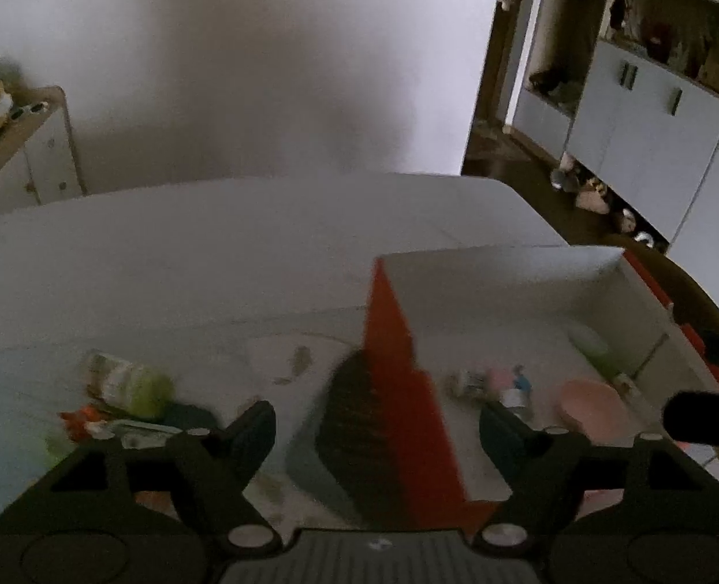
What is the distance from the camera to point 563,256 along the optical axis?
1.244 ft

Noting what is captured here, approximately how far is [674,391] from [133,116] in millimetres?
1330

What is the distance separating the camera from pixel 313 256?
0.499 meters

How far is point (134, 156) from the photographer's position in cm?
111.8

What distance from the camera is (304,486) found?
0.300 metres

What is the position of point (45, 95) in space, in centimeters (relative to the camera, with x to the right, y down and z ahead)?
(-87.6, -54.9, 86.4)

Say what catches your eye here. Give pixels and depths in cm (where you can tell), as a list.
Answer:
- green-capped bottle [124, 379]: 30.3 cm
- green tube [591, 344]: 41.7 cm
- pink oval dish [591, 403]: 34.2 cm
- table [180, 256]: 47.8 cm
- silver lid [513, 400]

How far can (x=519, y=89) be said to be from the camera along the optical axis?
2693mm

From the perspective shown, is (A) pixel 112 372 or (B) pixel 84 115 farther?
(B) pixel 84 115

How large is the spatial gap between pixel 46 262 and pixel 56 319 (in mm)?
120

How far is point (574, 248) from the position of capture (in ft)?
1.233

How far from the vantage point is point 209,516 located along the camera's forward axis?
0.217 ft

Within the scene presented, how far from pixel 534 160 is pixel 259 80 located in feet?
7.151

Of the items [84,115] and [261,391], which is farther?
[84,115]

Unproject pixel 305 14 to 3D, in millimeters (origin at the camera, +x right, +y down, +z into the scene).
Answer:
(-153, -751, 986)

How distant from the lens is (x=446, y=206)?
0.608m

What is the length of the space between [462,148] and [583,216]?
1.204m

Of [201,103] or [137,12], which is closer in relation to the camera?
[137,12]
